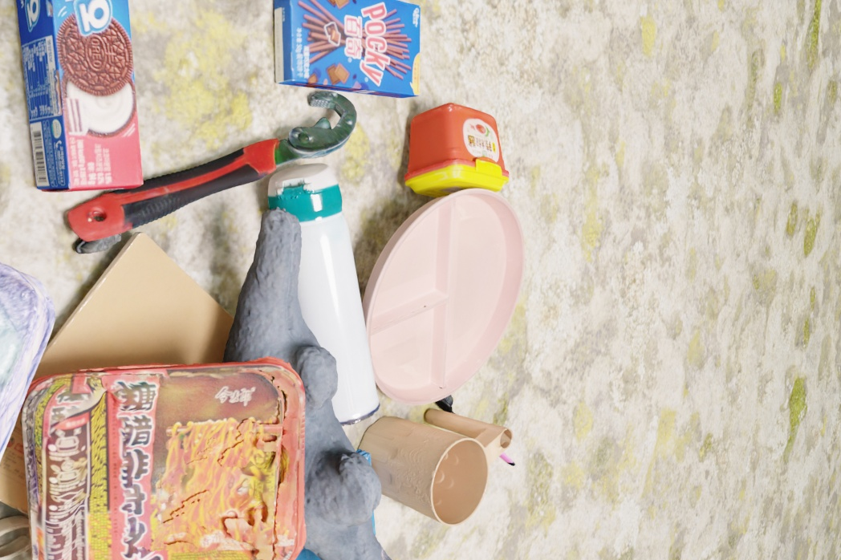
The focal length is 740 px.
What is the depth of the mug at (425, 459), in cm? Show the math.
Edges: (367, 427), (486, 487)
True size ≈ 13.2 cm
Size in the image = √((486 − 367)² + (487 − 427)²) = 133 px
Depth = focal length × true size / size in the image = 740 × 13.2 / 133 = 73.4 cm
